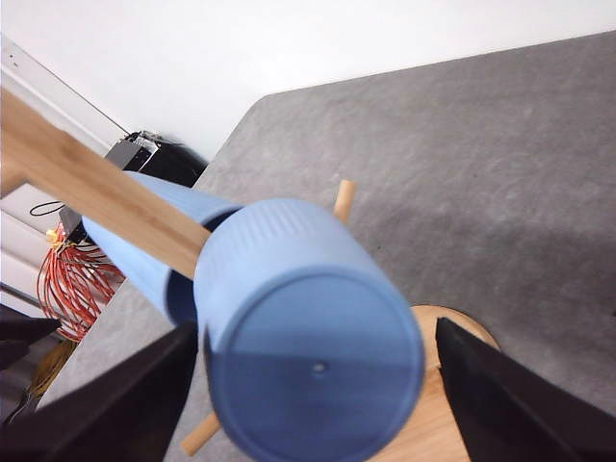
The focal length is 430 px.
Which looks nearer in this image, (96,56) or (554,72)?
(554,72)

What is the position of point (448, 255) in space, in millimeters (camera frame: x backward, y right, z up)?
(-400, 121, -24)

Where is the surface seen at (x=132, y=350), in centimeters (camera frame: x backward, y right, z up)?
(-68.4, -28.8, -18.9)

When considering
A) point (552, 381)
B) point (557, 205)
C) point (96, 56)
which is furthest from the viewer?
point (96, 56)

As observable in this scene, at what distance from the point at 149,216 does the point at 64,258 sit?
1.743 metres

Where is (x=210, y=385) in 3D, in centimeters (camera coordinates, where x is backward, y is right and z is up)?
(-10.0, -2.4, -3.6)

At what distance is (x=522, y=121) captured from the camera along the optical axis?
432 mm

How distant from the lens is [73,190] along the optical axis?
0.175 m

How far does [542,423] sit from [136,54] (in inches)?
48.91

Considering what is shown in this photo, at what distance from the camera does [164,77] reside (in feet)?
3.735

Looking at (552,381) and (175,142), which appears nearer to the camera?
(552,381)

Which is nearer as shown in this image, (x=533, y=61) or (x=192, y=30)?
(x=533, y=61)

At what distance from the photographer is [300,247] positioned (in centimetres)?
10.8

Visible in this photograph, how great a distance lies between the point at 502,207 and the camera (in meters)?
0.391

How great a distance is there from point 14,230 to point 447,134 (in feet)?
6.490

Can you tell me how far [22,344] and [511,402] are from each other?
38.2 cm

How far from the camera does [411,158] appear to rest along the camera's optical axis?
0.511 meters

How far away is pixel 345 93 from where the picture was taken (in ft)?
2.318

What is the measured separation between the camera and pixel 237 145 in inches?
34.85

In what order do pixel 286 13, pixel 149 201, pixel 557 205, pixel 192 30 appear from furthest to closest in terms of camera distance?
1. pixel 192 30
2. pixel 286 13
3. pixel 557 205
4. pixel 149 201

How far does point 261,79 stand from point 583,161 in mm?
663

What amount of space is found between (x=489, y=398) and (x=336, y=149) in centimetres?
55.9

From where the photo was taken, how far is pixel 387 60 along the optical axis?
0.638 metres
